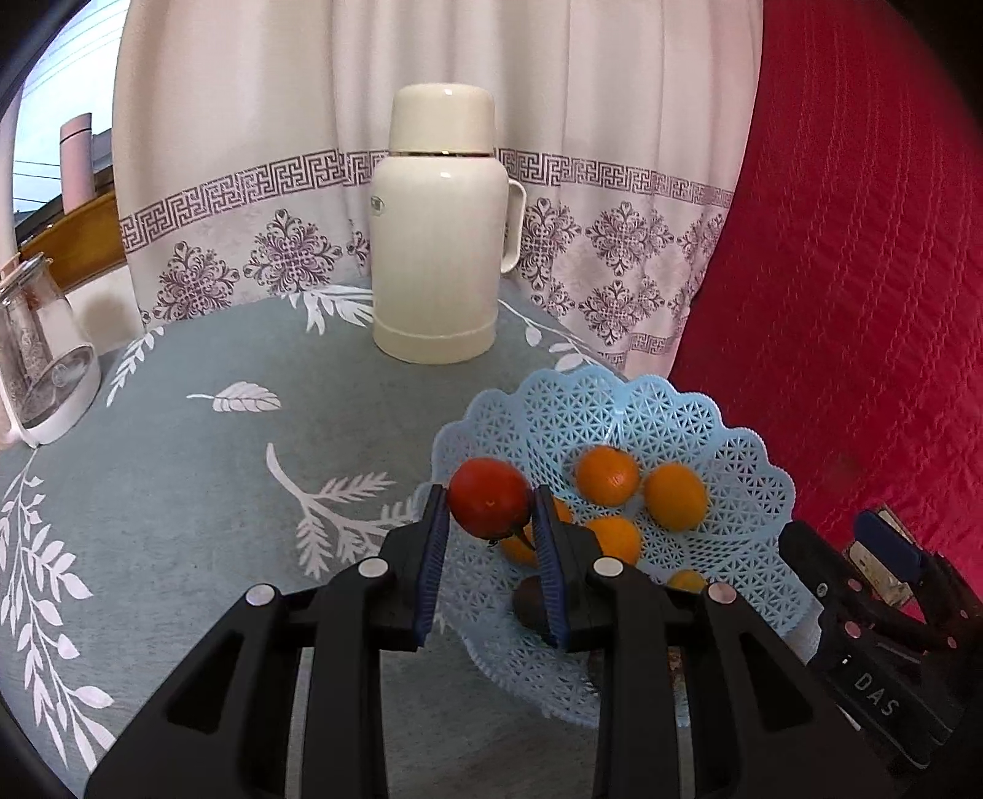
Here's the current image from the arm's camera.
- open gripper how much for the red tomato, in cm?
= 2.6
- Q: distance between the leaf-patterned grey cloth seen at (247, 445) and the pale blue lattice basket seen at (540, 428), in cm?
= 21.2
- Give me the range from the camera to the pale blue lattice basket. Give it in cm.
= 24.3
- What's the camera's distance to the leaf-patterned grey cloth, in cm?
= 23.7
- What distance is the cream thermos flask from the camera at, in cm?
= 26.4
